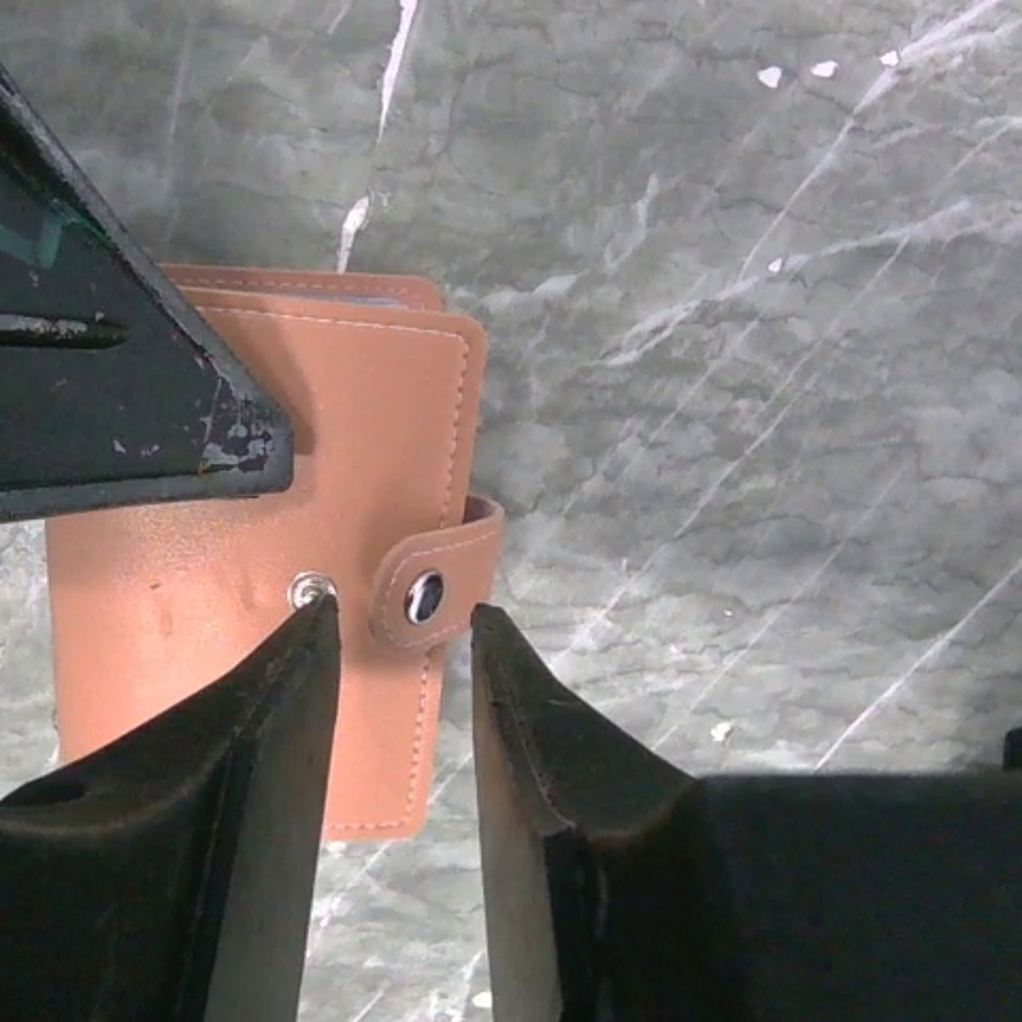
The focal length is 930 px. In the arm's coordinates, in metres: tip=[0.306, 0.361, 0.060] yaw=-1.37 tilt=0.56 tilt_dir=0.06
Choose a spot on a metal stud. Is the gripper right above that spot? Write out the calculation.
Metal stud: pixel (429, 586)
Where the gripper would land: (397, 591)
Gap right in the image: about 0.006 m
Gap up in the image: about 0.000 m
Image right, in the arm's axes = (cos(yaw), sin(yaw)) = (cos(-1.37), sin(-1.37)) = (0.199, -0.980)
Image up, in the arm's axes = (-sin(yaw), cos(yaw)) = (0.980, 0.199)
Move = gap right * image right + gap up * image up = 0.006 * (0.199, -0.980) + 0.000 * (0.980, 0.199) = (0.001, -0.006) m
New position = tip + move = (0.306, 0.361) + (0.001, -0.006) = (0.307, 0.355) m
Length of the move = sqrt(0.001^2 + (-0.006)^2) = 0.006 m
Lined up (within 0.02 m)? 0.006 < 0.02, so yes
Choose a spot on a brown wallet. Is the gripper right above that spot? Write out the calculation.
Brown wallet: pixel (177, 575)
Where the gripper would land: (397, 591)
Gap right in the image: about -0.039 m
Gap up in the image: about 0.001 m
Image right, in the arm's axes = (cos(yaw), sin(yaw)) = (cos(-1.37), sin(-1.37)) = (0.199, -0.980)
Image up, in the arm's axes = (-sin(yaw), cos(yaw)) = (0.980, 0.199)
Move = gap right * image right + gap up * image up = -0.039 * (0.199, -0.980) + 0.001 * (0.980, 0.199) = (-0.007, 0.038) m
New position = tip + move = (0.306, 0.361) + (-0.007, 0.038) = (0.299, 0.399) m
Length of the move = sqrt((-0.007)^2 + 0.038^2) = 0.039 m
Lined up (within 0.02 m)? 0.039 >= 0.02, so no
